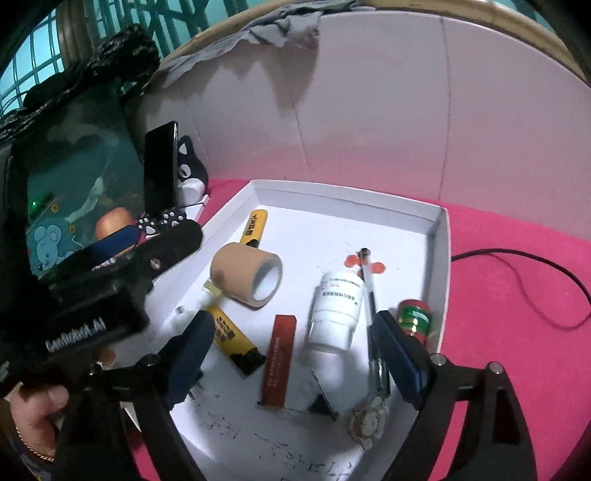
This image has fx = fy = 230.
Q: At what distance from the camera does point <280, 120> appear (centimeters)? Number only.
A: 28.0
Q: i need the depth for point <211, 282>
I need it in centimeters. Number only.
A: 20.1
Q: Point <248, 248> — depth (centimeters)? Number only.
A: 20.3
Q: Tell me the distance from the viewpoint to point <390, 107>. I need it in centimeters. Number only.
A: 20.9
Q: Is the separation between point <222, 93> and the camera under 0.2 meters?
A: no
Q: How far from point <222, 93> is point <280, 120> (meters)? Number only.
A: 0.105
